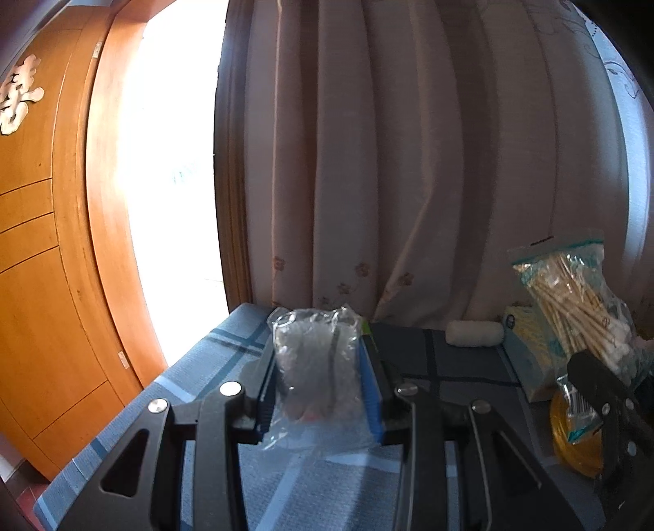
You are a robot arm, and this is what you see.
> I'd like the distance from the camera to the point at [381, 428].
Around 2.7in.
> What is the distance between the camera and the point at [519, 223]?
Around 8.7in.
> Which object lies further away from the lens, the point at [531, 304] or the point at [385, 374]?
The point at [531, 304].
> Estimate the distance that separates the point at [531, 304] and the point at [381, 428].
Around 13.1in.
> I'd like to know the distance between the point at [385, 374] and the point at [356, 443].
Around 1.5in.
> Can you estimate how far the point at [519, 223] is from the point at [144, 150]?
Around 43.6in.
